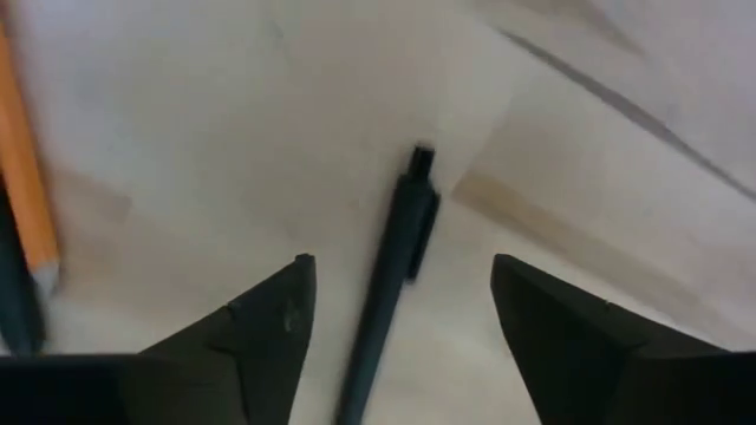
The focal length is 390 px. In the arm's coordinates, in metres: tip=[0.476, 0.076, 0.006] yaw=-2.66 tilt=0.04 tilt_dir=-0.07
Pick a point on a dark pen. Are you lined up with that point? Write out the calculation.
Dark pen: pixel (390, 278)
Going straight down, the gripper lands at: (411, 261)
Gap right in the picture ~ -0.007 m
Gap up in the picture ~ -0.005 m
Picture right, in the arm's axes = (cos(yaw), sin(yaw)) = (cos(-2.66), sin(-2.66)) = (-0.886, -0.463)
Picture up, in the arm's axes = (-sin(yaw), cos(yaw)) = (0.463, -0.886)
Move = gap right * picture right + gap up * picture up = -0.007 * (-0.886, -0.463) + (-0.005) * (0.463, -0.886) = (0.004, 0.008) m
New position = tip + move = (0.476, 0.076) + (0.004, 0.008) = (0.480, 0.084) m
Distance to move = sqrt(0.004**2 + 0.008**2) = 0.009 m
Lined up (within 0.02 m)? 0.009 < 0.02, so yes
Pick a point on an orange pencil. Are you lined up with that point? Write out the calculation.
Orange pencil: pixel (25, 202)
Going straight down, the gripper lands at: (411, 261)
Gap right in the picture ~ -0.109 m
Gap up in the picture ~ 0.020 m
Picture right, in the arm's axes = (cos(yaw), sin(yaw)) = (cos(-2.66), sin(-2.66)) = (-0.886, -0.463)
Picture up, in the arm's axes = (-sin(yaw), cos(yaw)) = (0.463, -0.886)
Move = gap right * picture right + gap up * picture up = -0.109 * (-0.886, -0.463) + 0.020 * (0.463, -0.886) = (0.106, 0.033) m
New position = tip + move = (0.476, 0.076) + (0.106, 0.033) = (0.582, 0.109) m
Distance to move = sqrt(0.106**2 + 0.033**2) = 0.111 m
Lined up (within 0.02 m)? 0.111 >= 0.02, so no
